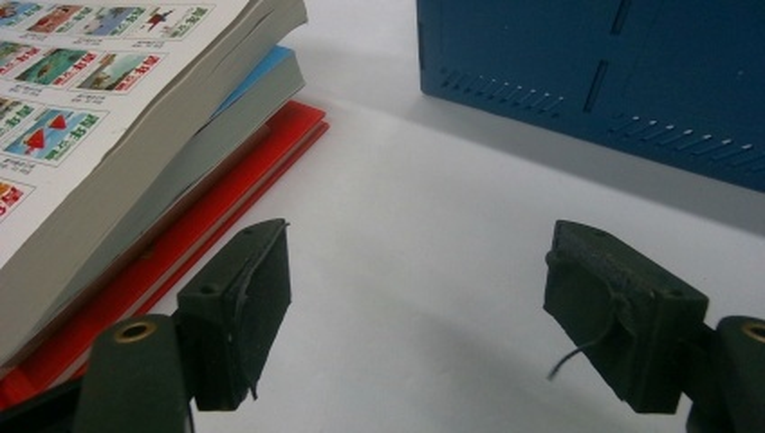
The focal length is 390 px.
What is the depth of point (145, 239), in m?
0.161
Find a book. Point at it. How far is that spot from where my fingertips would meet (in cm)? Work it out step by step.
Where the fingertips would meet: at (413, 239), depth ~ 11.2 cm
Book: at (296, 127), depth ~ 19.8 cm
Ahead = object depth - fingertip depth = 19.8 - 11.2 = 8.6 cm
Right of the fingertips ~ -5.2 cm
Down from the fingertips ~ -5.2 cm
Straight-line distance = sqrt(ahead**2 + right**2 + down**2) = sqrt(8.6**2 + (-5.2)**2 + (-5.2)**2) = 11.3 cm
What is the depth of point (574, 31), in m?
0.148
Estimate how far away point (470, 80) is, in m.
0.191
